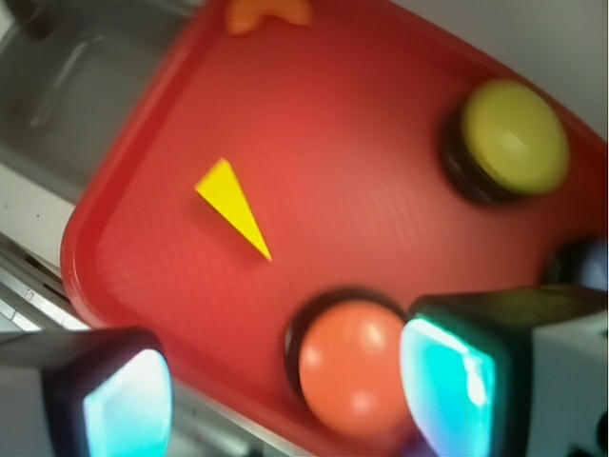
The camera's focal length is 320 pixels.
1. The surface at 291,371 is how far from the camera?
8.1 inches, roughly.
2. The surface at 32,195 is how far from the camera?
8.6 inches, roughly.
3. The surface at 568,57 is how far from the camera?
8.3 inches, roughly.
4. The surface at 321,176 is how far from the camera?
9.0 inches, roughly.
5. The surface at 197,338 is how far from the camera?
8.2 inches, roughly.
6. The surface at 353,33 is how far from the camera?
9.6 inches, roughly.
